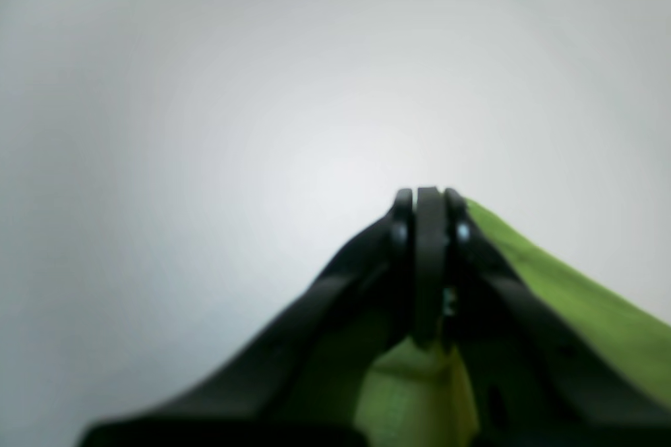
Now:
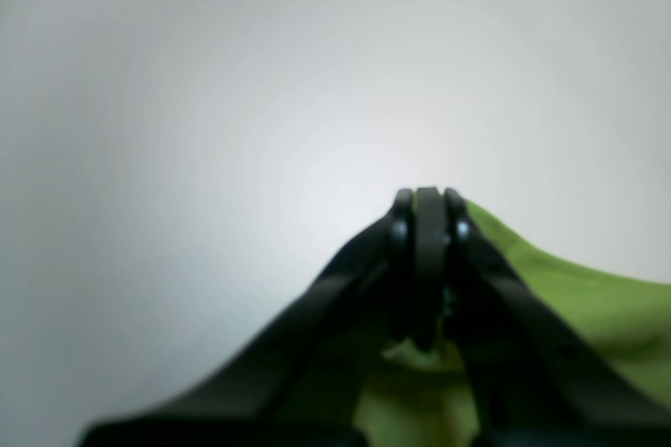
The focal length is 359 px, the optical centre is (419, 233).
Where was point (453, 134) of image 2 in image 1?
[461, 159]
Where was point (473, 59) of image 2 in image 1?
[493, 59]
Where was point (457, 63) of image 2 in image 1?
[472, 64]
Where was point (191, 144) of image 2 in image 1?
[110, 156]
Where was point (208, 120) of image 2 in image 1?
[136, 123]
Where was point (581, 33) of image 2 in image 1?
[625, 34]
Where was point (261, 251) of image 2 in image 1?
[194, 313]
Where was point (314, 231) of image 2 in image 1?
[268, 287]
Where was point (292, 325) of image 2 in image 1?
on the gripper
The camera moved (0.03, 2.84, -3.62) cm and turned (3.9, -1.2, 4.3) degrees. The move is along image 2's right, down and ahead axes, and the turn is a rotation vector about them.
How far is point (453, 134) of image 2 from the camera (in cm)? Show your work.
Match in image 1: (461, 159)
Lens distortion: small
Without the rotation = (461, 159) rotated by (-3.9, 1.2, -4.3) degrees = (463, 181)
Disparity in y = 181 - 134 = 47 px
Pixels from centre = 181 - 233 = -52 px
Depth = (focal length · move down - pixels from centre · move ahead) / disparity = (359 · 2.84 - (-52) · (-3.62)) / 47 = (1019.56 - 188.24) / 47 = 831.32 / 47 = 17.7 cm
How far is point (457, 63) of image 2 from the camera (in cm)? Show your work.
Match in image 1: (472, 64)
Lens distortion: small
Without the rotation = (472, 64) rotated by (-3.9, 1.2, -4.3) degrees = (466, 89)
Disparity in y = 89 - 63 = 26 px
Pixels from centre = 89 - 233 = -144 px
Depth = (focal length · move down - pixels from centre · move ahead) / disparity = (359 · 2.84 - (-144) · (-3.62)) / 26 = (1019.56 - 521.28) / 26 = 498.28 / 26 = 19.2 cm
